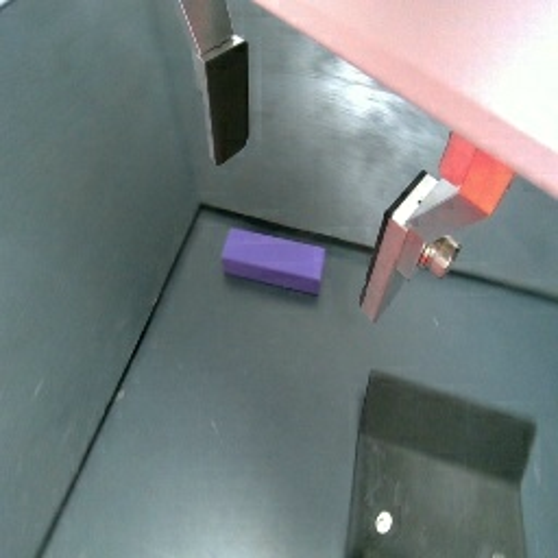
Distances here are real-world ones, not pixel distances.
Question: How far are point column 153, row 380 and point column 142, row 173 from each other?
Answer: About 15.5 cm

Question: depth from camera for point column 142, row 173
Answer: About 34.2 cm

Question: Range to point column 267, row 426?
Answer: About 28.3 cm

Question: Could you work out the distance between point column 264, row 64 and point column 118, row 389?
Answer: About 28.2 cm

